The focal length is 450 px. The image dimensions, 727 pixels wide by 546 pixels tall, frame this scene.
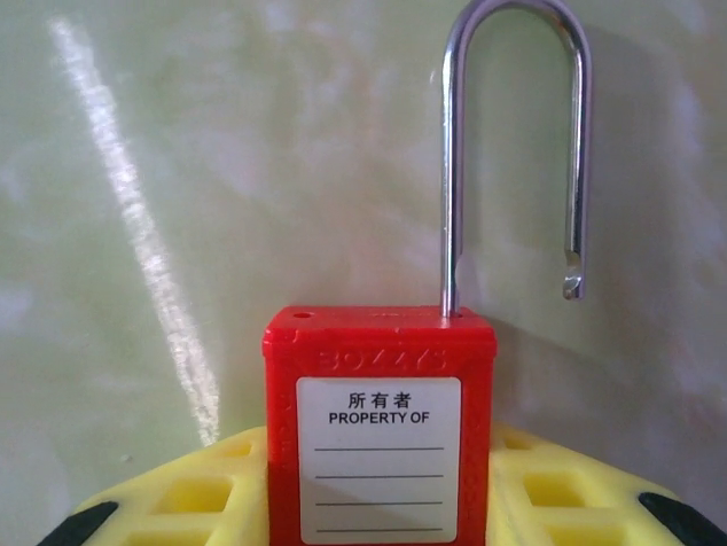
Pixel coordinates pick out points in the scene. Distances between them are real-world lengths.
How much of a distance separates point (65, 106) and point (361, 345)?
72 millimetres

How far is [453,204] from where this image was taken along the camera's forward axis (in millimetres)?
87

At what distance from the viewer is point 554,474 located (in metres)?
0.07

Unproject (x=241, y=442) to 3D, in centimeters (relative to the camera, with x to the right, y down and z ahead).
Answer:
(-2.3, 3.1, 8.3)

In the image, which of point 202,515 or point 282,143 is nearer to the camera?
point 202,515

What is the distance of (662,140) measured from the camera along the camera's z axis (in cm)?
8.7

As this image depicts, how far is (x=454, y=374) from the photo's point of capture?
2.83 inches

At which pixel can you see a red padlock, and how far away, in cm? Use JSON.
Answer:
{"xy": [380, 439], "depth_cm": 7.3}

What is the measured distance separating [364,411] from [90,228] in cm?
6.4

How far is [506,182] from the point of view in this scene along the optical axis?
0.288 ft

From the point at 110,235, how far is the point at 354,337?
5.5cm

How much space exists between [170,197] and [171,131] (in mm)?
13

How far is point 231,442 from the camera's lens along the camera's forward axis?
83 mm

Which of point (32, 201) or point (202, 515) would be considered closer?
point (202, 515)

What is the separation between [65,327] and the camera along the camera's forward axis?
91mm

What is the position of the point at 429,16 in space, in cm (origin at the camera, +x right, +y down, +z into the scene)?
(1.2, -4.8, 8.3)

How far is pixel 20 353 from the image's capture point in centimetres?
9.2
